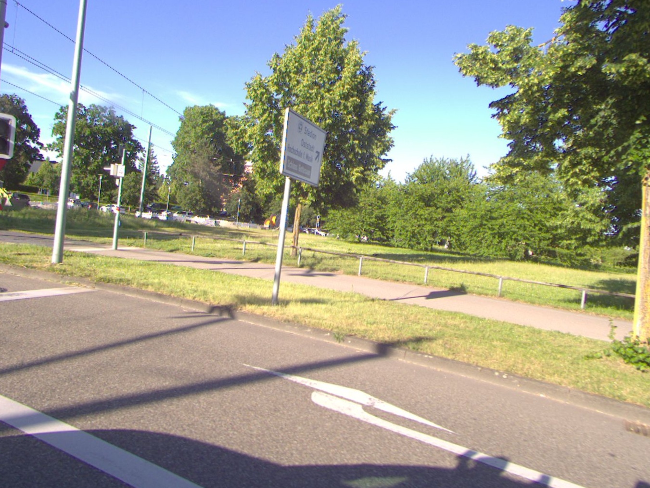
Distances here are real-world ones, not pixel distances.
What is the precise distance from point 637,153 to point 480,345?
3.76 m

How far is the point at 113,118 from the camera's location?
76.0 m

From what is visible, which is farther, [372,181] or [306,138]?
[372,181]

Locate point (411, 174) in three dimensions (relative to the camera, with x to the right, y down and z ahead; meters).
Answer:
(9.02, -7.02, 49.86)

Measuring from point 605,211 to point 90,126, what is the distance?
75.1 meters

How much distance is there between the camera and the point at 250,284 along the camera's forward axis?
1111 centimetres

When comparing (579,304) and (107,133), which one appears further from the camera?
(107,133)

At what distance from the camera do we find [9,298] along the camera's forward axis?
7030mm

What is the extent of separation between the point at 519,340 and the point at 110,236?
2141 centimetres

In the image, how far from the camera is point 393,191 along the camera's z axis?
5331cm

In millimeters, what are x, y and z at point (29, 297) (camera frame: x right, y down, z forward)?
(-4552, 796, 7290)

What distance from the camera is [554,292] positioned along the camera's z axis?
653 inches

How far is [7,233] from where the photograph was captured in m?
19.0

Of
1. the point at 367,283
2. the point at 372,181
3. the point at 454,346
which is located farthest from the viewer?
the point at 372,181

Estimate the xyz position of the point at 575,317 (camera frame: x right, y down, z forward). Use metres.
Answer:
(6.44, 1.82, 12.24)

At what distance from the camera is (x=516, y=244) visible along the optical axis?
38080mm

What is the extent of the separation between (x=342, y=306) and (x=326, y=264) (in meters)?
8.26

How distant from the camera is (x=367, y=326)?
7912 millimetres

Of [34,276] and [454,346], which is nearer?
[454,346]

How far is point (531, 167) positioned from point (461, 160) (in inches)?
1550

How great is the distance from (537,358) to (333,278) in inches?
327

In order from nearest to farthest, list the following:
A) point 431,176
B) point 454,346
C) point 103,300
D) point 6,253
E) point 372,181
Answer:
point 454,346, point 103,300, point 6,253, point 372,181, point 431,176

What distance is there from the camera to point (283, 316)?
7.77m
